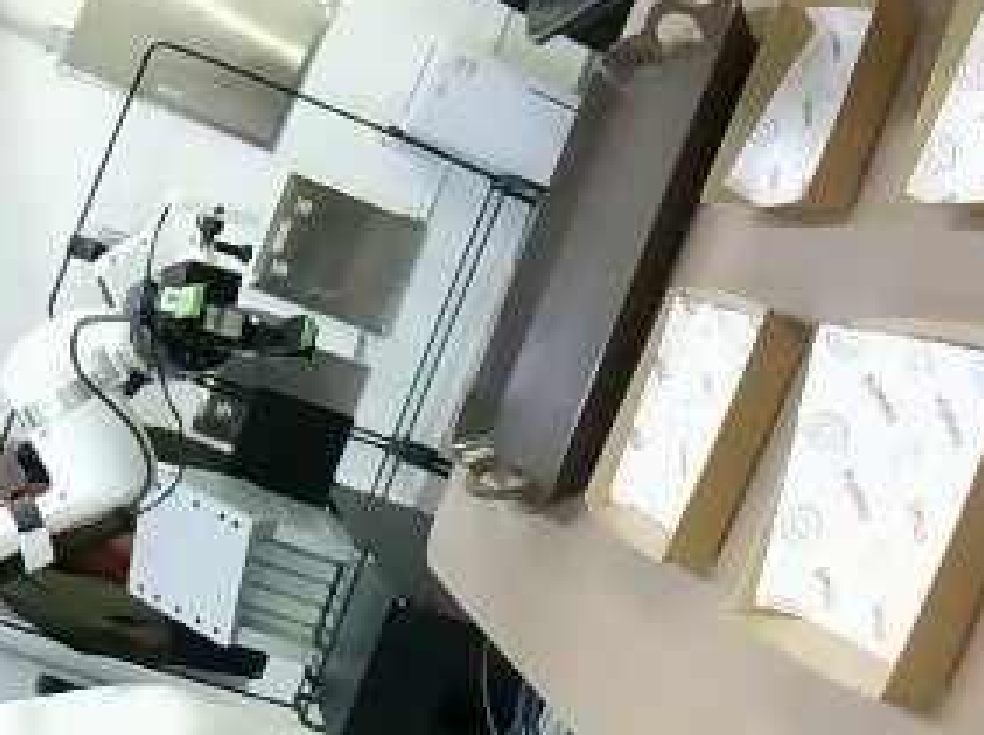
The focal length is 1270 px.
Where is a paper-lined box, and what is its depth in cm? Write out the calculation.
Position in the image: (922, 414)
Opposite edges: (842, 679), (946, 326)
Apparent size = sqrt((946 - 842)^2 + (679 - 326)^2) = 368 px
Real size: about 14.8 cm
Depth = focal length * real size / apparent size = 1270 * 14.8 / 368 = 51.1 cm
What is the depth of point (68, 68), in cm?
398.8
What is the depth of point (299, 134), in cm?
422.9
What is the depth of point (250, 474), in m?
2.64
